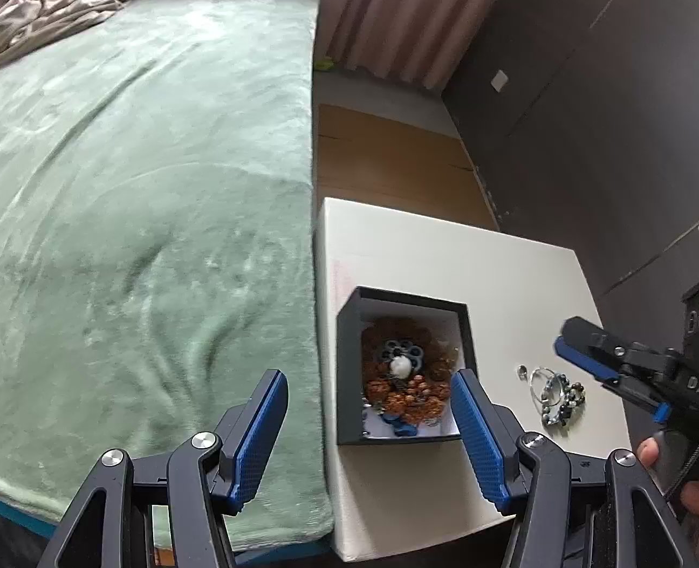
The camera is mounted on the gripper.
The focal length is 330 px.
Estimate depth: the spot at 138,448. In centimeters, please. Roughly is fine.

Maybe 19 cm.

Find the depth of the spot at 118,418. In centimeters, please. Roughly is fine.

Roughly 20 cm from the viewpoint.

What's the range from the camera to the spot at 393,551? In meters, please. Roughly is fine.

0.20 m from the camera.

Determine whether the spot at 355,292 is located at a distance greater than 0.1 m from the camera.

yes

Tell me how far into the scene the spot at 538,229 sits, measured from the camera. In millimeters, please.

Approximately 970 mm.

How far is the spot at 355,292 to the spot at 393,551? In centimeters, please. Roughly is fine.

It comes to 22 cm.

